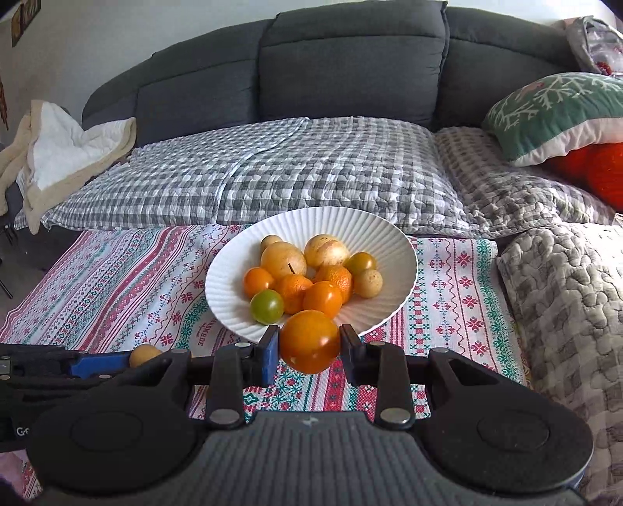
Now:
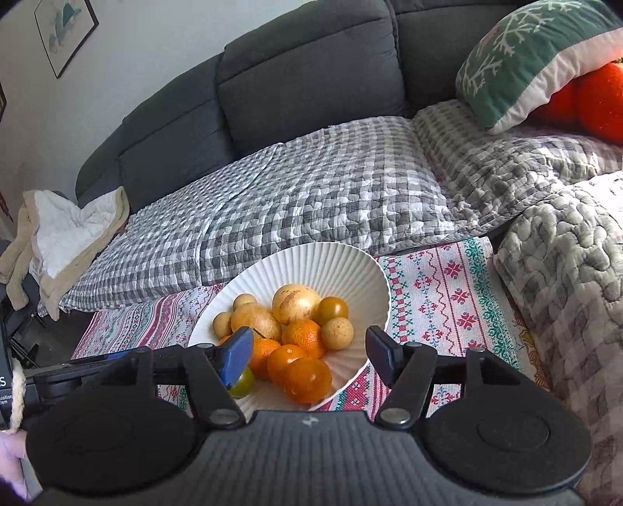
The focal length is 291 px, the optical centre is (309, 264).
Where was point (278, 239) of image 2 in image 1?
[308, 198]
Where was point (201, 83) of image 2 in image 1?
[245, 41]
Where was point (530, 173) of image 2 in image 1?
[539, 204]
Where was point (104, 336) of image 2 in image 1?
[93, 254]
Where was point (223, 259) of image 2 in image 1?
[246, 203]
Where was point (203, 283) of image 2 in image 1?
[218, 222]
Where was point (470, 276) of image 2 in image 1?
[475, 269]
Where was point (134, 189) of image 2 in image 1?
[144, 124]
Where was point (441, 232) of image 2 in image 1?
[458, 227]
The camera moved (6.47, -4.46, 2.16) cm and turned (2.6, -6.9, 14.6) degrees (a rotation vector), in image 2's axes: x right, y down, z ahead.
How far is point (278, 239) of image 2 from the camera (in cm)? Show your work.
Match in image 1: (308, 198)
Lens distortion: small
With the camera's turn undone = (308, 198) rotated by (-2.6, 6.9, -14.6) degrees = (328, 209)
Parallax in x = 328 - 278 = 50 px
Pixels from centre = 328 - 309 = 19 px
Depth = (focal length · move right - pixels from centre · move ahead) / parallax = (291 · 6.47 - 19 · 2.16) / 50 = (1882.77 - 41.04) / 50 = 1841.73 / 50 = 36.8 cm
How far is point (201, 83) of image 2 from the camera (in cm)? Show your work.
Match in image 1: (245, 41)
Lens distortion: too large to triangulate
Depth by eye ≈ 81.9 cm
